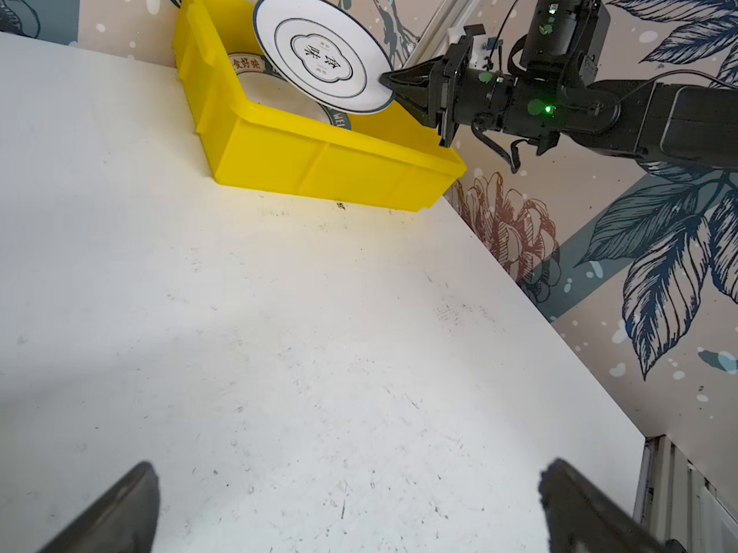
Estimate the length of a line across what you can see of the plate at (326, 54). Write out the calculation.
Real span: about 18.1 cm
Edge pixels: (256, 5), (392, 99)
Span in pixels = sqrt((392 - 256)^2 + (99 - 5)^2) = 165 px
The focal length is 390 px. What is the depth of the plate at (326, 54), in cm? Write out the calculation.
Depth = focal length * real span / span in pixels = 390 * 18.1 / 165 = 42.8 cm
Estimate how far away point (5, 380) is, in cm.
21.1
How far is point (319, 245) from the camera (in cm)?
43.8
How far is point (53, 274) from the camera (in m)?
0.260
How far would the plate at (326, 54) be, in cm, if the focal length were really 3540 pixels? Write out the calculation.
Depth = focal length * real span / span in pixels = 3540 * 18.1 / 165 = 388.3 cm
